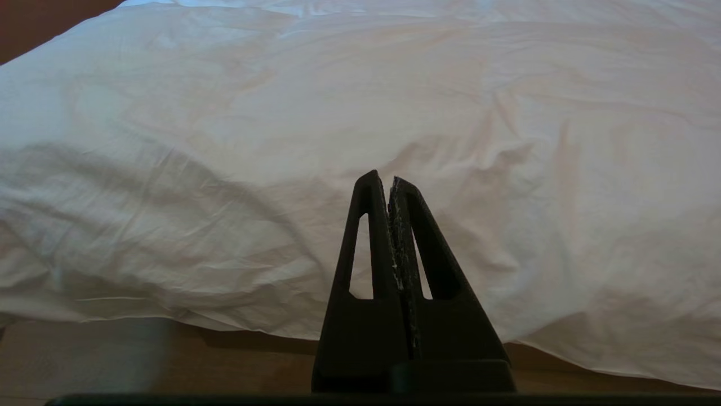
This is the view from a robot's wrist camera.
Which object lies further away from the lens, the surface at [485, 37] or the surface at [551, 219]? the surface at [485, 37]
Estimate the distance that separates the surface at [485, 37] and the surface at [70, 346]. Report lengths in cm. 104.9 centimeters
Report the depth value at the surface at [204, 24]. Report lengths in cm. 56.8 centimeters
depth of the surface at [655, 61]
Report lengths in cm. 46.1 centimeters
